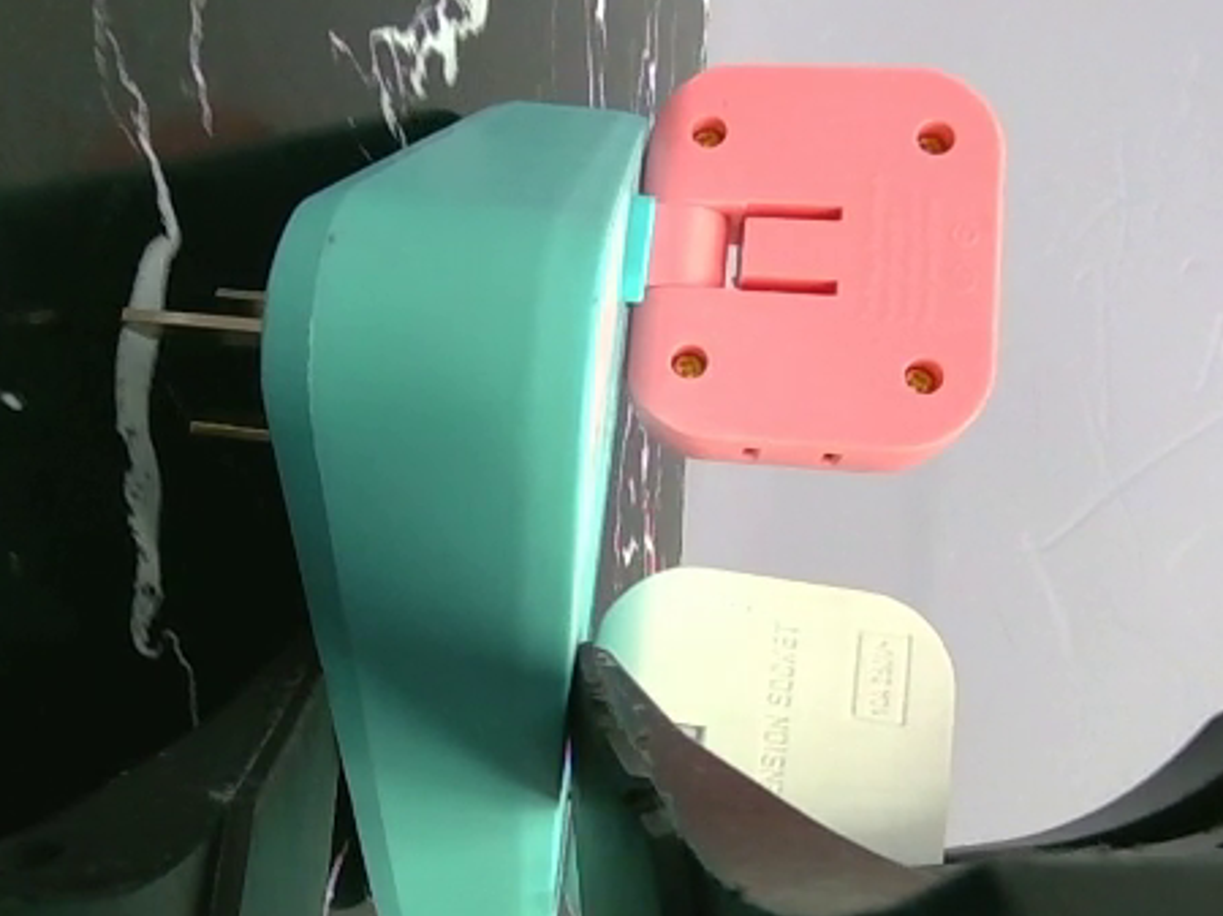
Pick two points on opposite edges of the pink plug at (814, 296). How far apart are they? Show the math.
Actual span ≈ 6.6 cm
Opposite edges: (807, 464), (824, 70)
Span in the image = √((824 - 807)² + (464 - 70)²) = 394 px
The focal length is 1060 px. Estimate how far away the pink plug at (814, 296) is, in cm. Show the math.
Distance from the camera = focal length × actual span / span in the image = 1060 × 6.6 / 394 = 17.8 cm
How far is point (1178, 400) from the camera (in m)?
0.429
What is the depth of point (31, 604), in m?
0.107
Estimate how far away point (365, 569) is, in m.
0.117
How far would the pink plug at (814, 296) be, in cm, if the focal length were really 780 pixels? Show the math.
Distance from the camera = focal length × actual span / span in the image = 780 × 6.6 / 394 = 13.1 cm
